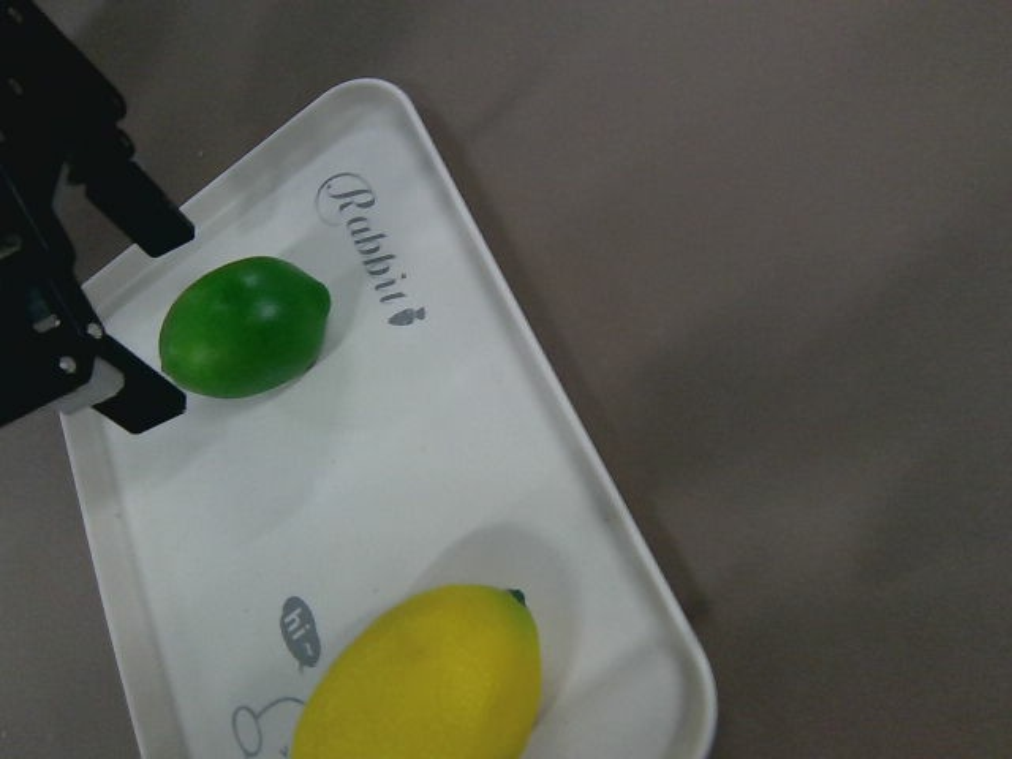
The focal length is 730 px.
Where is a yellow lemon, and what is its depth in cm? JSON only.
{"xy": [421, 682], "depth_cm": 21.6}
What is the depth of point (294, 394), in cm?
31.7
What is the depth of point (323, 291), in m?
0.31
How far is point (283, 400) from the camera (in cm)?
31.9
